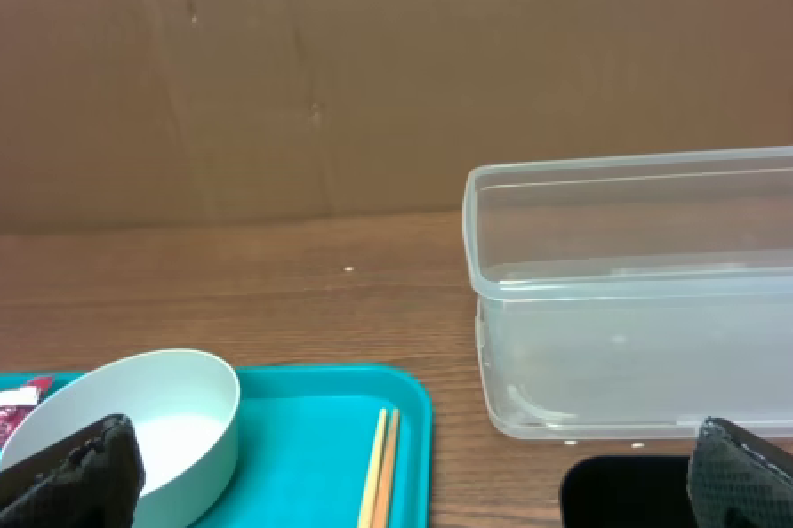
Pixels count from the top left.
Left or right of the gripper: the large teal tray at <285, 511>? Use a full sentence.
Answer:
Horizontally, the large teal tray at <285, 511> is offset from the gripper to the left.
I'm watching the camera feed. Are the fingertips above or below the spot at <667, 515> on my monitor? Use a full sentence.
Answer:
In the image, the fingertips are above the spot at <667, 515>.
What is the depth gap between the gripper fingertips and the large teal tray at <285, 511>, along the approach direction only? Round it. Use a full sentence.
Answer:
To be level with the large teal tray at <285, 511>, the gripper must still advance 14 centimetres.
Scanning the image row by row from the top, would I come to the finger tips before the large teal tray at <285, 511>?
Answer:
Yes.
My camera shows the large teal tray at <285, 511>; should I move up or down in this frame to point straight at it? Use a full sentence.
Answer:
To be aimed dead at the large teal tray at <285, 511>, I should move in my camera view down.
